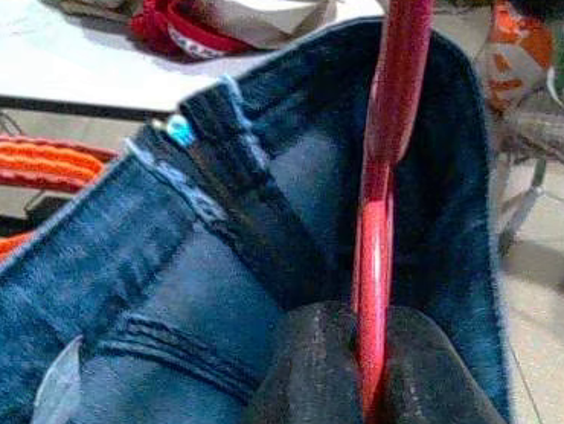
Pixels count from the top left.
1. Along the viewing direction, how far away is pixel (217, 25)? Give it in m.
Around 0.676 m.
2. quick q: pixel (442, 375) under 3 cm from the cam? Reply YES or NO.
NO.
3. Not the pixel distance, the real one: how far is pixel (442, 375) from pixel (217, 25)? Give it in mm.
Around 651 mm.
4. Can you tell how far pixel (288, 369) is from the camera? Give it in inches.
Around 2.7 in.
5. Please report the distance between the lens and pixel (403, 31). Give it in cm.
Around 8.0 cm.
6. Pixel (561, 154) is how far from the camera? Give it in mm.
Around 890 mm.
